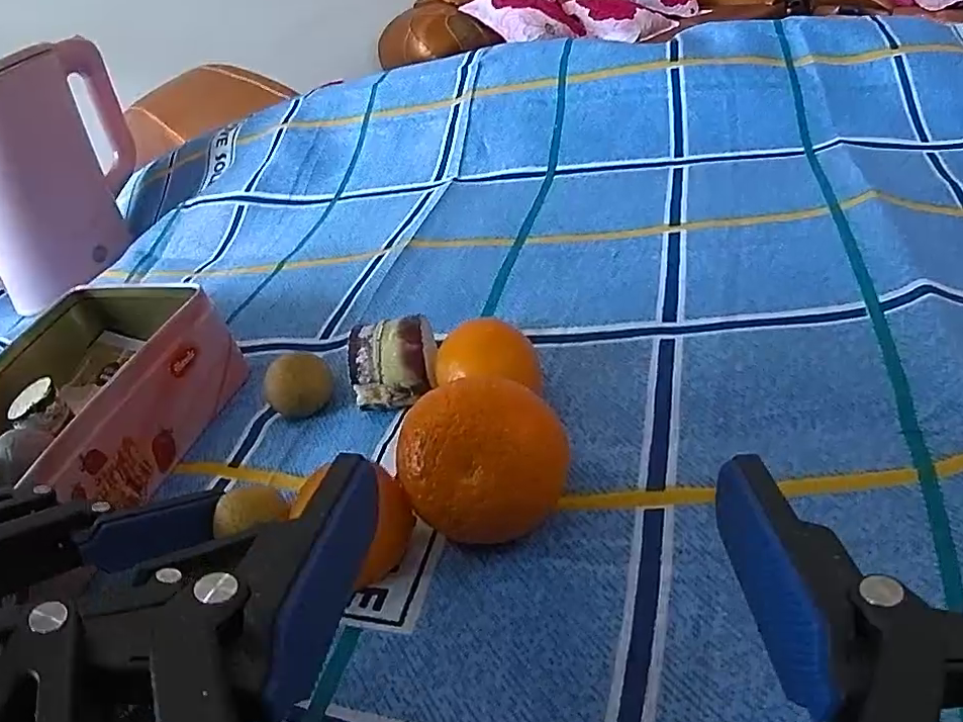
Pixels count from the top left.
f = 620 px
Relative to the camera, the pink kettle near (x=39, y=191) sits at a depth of 15.0 inches.
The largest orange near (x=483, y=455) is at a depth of 6.1 inches.
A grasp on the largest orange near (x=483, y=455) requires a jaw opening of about 1.8 inches.
